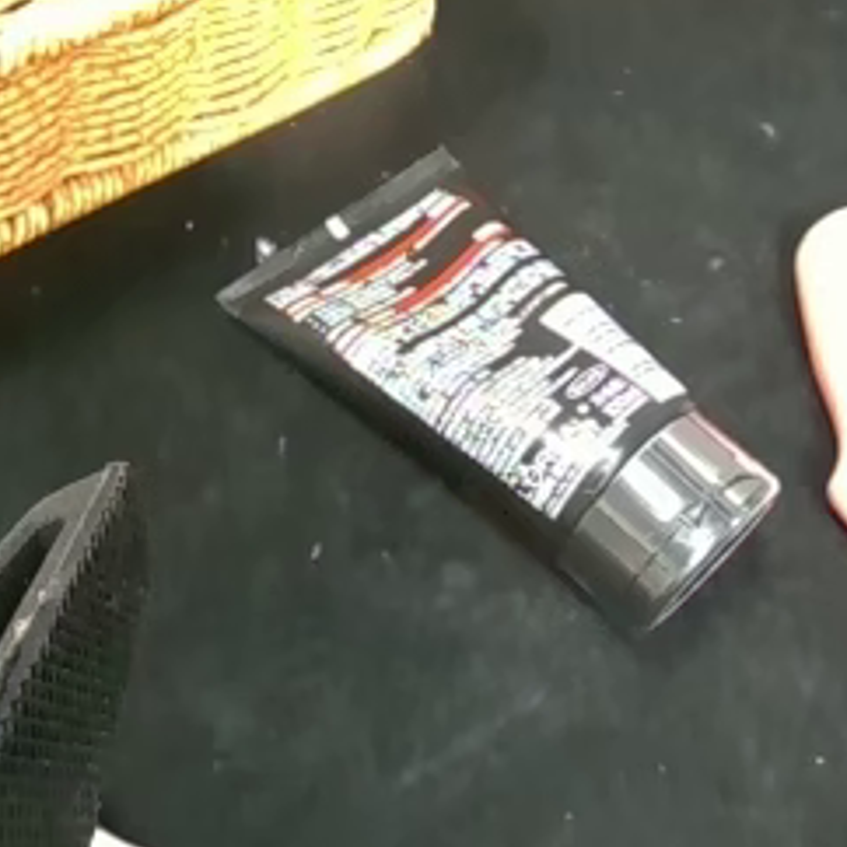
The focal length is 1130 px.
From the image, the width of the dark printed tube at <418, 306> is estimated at 0.052m.
